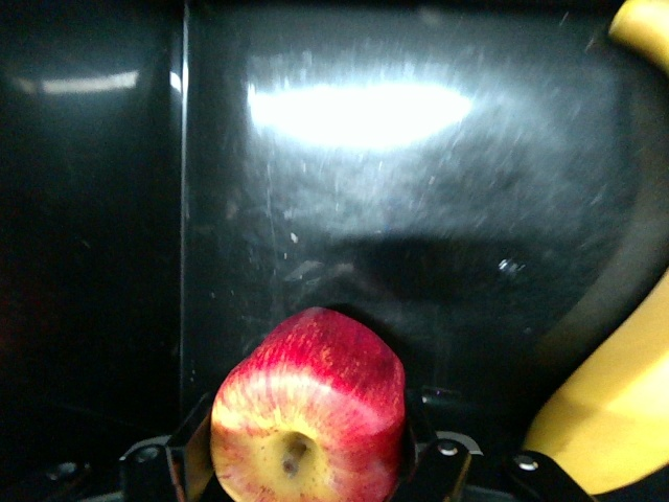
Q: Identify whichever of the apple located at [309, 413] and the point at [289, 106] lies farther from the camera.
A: The point at [289, 106]
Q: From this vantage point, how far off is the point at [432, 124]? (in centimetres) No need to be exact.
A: 17 centimetres
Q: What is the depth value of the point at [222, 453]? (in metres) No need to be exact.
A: 0.13 metres
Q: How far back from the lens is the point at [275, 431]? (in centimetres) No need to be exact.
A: 13 centimetres
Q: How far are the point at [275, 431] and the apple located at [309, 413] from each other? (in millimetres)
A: 15 millimetres
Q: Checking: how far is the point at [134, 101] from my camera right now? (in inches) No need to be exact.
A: 6 inches
